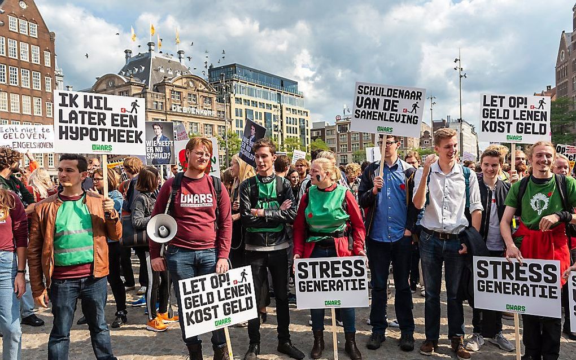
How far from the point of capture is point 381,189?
524 cm

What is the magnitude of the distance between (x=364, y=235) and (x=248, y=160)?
3.19 metres

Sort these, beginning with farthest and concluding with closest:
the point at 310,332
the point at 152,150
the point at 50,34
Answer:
1. the point at 50,34
2. the point at 152,150
3. the point at 310,332

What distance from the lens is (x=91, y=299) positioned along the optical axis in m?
4.06

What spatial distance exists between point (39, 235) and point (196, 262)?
4.93ft

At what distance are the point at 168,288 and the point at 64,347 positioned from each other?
214 cm

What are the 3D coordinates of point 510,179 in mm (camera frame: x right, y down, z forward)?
(3485, -13, 6559)

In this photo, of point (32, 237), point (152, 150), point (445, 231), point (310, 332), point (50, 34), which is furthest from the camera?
point (50, 34)

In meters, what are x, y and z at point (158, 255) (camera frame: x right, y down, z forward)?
(-1.39, 0.82, 4.53)

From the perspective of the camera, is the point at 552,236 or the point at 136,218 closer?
the point at 552,236

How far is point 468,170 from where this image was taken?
4.87 metres

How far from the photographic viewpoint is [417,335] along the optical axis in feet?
18.2

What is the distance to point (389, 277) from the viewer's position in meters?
8.69

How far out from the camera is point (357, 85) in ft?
19.3

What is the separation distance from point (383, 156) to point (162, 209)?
265 centimetres

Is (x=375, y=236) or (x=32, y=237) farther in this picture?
(x=375, y=236)

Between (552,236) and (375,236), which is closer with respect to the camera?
(552,236)

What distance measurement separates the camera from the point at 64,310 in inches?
155

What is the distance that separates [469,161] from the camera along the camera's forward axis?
13.3m

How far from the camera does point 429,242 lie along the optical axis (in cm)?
486

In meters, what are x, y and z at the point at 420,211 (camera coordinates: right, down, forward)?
(1.68, 0.40, 5.30)

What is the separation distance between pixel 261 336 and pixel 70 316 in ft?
8.32

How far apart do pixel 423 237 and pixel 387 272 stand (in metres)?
0.67
